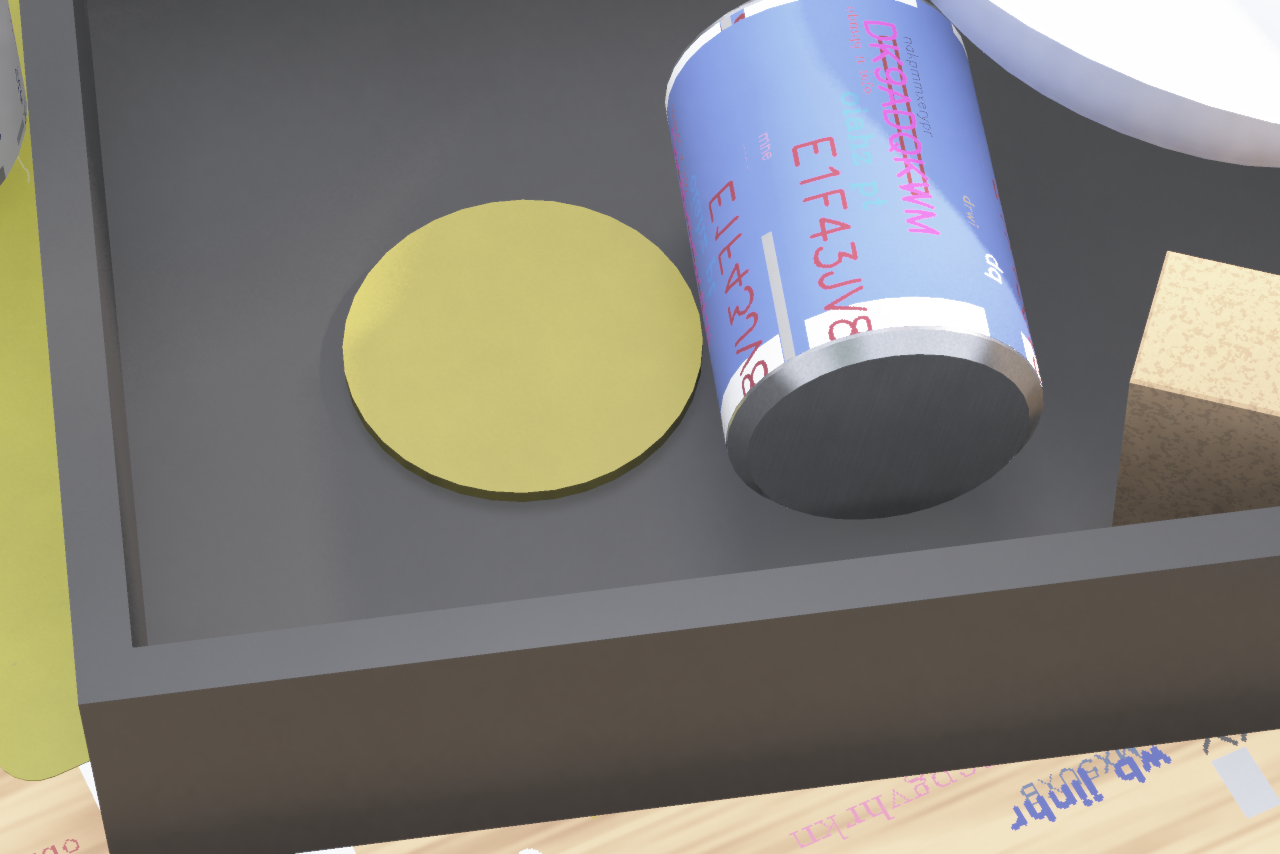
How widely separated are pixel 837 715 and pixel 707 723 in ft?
0.097

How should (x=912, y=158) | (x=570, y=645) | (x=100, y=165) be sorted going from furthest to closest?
(x=100, y=165) → (x=912, y=158) → (x=570, y=645)

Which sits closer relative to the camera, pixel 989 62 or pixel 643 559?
pixel 643 559

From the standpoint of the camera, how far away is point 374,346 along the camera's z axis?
3.828 ft

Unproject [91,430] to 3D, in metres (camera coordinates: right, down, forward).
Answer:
(-0.122, 0.001, 1.071)

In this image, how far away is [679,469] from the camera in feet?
3.773

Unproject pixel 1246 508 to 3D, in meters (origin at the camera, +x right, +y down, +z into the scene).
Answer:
(0.139, 0.019, 1.104)

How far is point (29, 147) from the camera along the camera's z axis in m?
1.212

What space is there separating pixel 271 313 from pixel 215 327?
0.014 metres

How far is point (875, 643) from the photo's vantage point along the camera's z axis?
1.055m

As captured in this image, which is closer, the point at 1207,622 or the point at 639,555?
the point at 1207,622

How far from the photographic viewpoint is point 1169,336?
108.4 cm

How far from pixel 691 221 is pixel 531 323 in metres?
0.055

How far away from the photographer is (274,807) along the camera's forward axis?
1.077 m

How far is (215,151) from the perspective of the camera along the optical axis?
1206 mm

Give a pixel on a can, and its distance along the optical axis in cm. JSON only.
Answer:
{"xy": [851, 256], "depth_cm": 109.3}

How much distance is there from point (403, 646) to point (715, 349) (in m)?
0.122

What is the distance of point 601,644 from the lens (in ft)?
3.412
